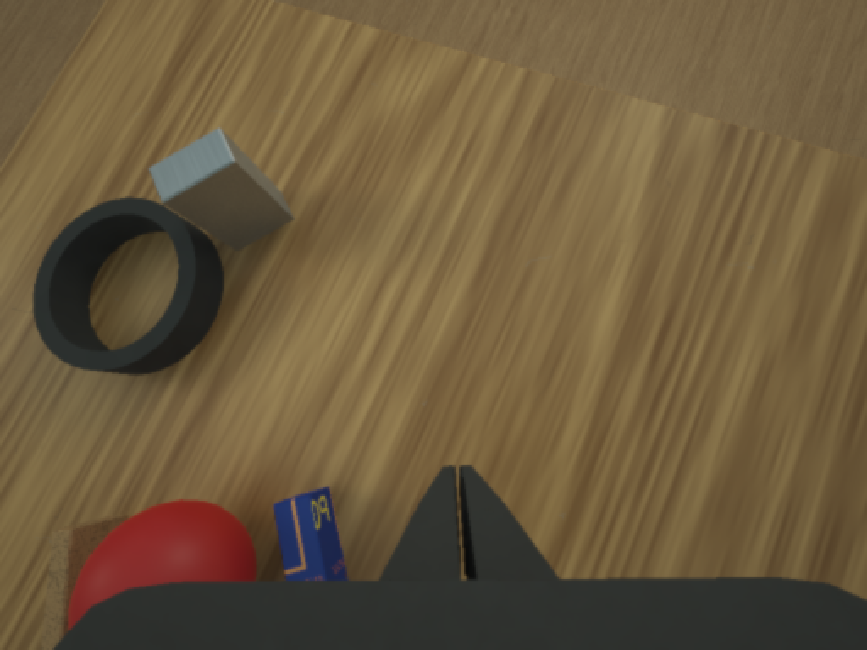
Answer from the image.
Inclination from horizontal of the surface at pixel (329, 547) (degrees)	89°
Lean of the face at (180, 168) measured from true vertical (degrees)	90°
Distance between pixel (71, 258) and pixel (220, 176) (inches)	4.7 inches
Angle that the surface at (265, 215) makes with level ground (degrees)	90°
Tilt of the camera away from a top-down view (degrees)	14°
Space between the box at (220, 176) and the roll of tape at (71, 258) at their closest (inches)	0.4 inches
